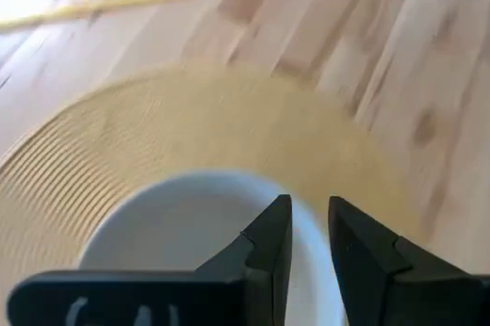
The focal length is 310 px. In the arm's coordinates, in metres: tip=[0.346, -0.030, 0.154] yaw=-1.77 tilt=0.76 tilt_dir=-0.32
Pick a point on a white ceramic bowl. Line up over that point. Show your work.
White ceramic bowl: at (181, 220)
Spot straight below the gripper: (277, 258)
Error right in the picture ≈ -0.074 m
Error up in the picture ≈ 0.022 m
Picture right, in the arm's axes = (cos(yaw), sin(yaw)) = (cos(-1.77), sin(-1.77)) = (-0.198, -0.980)
Picture up, in the arm's axes = (-sin(yaw), cos(yaw)) = (0.980, -0.198)
Move = error right × picture right + error up × picture up = -0.074 × (-0.198, -0.980) + 0.022 × (0.980, -0.198) = (0.036, 0.068) m
Target = tip + move = (0.346, -0.030) + (0.036, 0.068) = (0.382, 0.038) m
Length of the move = √(0.036² + 0.068²) = 0.077 m
Lined up before the move (within 0.02 m)? 0.077 ≥ 0.02, so no
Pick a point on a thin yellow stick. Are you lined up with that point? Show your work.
Thin yellow stick: at (82, 8)
Spot straight below the gripper: (277, 258)
Error right in the picture ≈ -0.217 m
Error up in the picture ≈ 0.258 m
Picture right, in the arm's axes = (cos(yaw), sin(yaw)) = (cos(-1.77), sin(-1.77)) = (-0.198, -0.980)
Picture up, in the arm's axes = (-sin(yaw), cos(yaw)) = (0.980, -0.198)
Move = error right × picture right + error up × picture up = -0.217 × (-0.198, -0.980) + 0.258 × (0.980, -0.198) = (0.296, 0.162) m
Target = tip + move = (0.346, -0.030) + (0.296, 0.162) = (0.642, 0.132) m
Length of the move = √(0.296² + 0.162²) = 0.337 m
Lined up (within 0.02 m)? 0.337 ≥ 0.02, so no
